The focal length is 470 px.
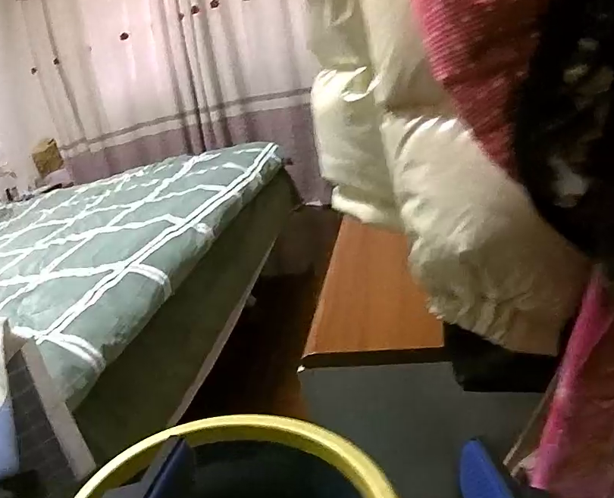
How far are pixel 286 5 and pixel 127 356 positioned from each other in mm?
2464

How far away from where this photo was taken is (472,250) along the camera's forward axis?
202 millimetres

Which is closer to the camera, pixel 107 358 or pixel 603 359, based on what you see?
pixel 603 359

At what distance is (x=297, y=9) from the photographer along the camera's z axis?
261.6 centimetres

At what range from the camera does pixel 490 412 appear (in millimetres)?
568

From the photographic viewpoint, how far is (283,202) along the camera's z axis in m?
2.090

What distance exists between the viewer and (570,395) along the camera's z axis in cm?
15.8

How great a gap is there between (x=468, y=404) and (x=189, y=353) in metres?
0.769

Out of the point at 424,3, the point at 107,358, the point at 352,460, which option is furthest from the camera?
the point at 107,358

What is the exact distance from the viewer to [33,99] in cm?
306.8

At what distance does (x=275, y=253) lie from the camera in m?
2.536

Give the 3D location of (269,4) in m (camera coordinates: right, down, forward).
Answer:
(-0.242, -1.544, 2.629)

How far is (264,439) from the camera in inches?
12.53

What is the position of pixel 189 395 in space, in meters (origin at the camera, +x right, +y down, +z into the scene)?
(-0.298, 0.361, 1.104)

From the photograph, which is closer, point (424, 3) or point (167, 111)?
point (424, 3)

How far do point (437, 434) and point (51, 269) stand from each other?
43.21 inches

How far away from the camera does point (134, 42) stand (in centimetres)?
283.8

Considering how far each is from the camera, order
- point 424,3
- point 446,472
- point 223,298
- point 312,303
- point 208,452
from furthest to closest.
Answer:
point 312,303, point 223,298, point 446,472, point 208,452, point 424,3

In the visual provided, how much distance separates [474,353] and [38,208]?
2452 millimetres

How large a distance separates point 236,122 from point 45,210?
1.340 meters

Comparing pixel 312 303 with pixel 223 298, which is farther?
pixel 312 303

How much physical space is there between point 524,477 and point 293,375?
1.430 metres

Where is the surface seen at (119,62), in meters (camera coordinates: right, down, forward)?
(-1.301, -1.353, 2.906)
